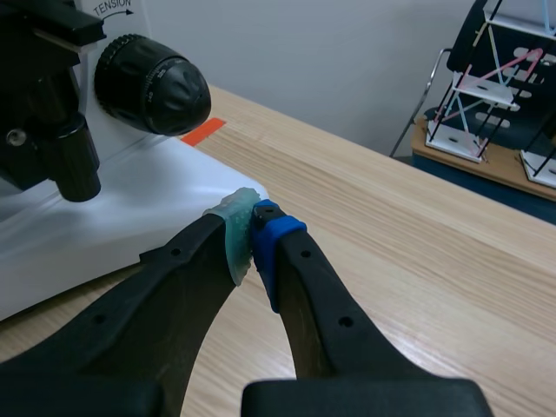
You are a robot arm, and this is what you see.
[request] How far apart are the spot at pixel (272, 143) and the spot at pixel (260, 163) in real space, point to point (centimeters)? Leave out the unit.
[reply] 4.3
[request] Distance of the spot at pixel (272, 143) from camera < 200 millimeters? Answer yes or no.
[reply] no
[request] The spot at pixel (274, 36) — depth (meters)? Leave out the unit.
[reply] 1.063
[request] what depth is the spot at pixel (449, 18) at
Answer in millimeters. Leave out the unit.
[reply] 1036
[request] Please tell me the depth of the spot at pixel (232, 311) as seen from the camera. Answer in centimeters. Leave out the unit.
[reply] 25.1
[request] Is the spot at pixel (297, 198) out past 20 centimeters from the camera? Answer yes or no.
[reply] yes
